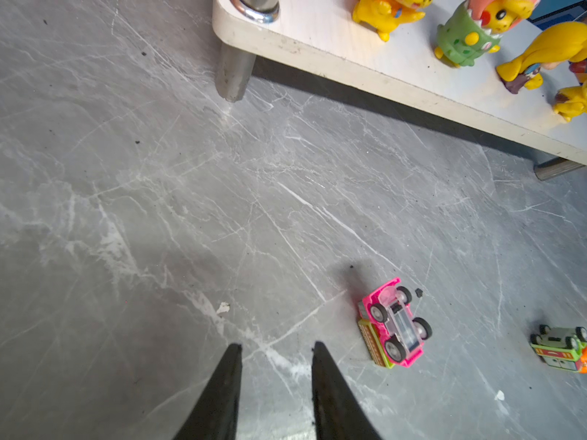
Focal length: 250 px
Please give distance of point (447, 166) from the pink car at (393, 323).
Roughly 209 millimetres.
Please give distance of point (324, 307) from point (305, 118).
Roughly 148 millimetres.
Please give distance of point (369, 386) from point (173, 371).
Roughly 129 millimetres.
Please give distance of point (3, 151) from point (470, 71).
Roughly 343 millimetres.
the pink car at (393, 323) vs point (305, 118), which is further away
Point (305, 118).
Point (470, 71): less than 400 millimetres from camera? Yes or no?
Yes.
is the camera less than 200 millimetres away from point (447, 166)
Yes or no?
No.
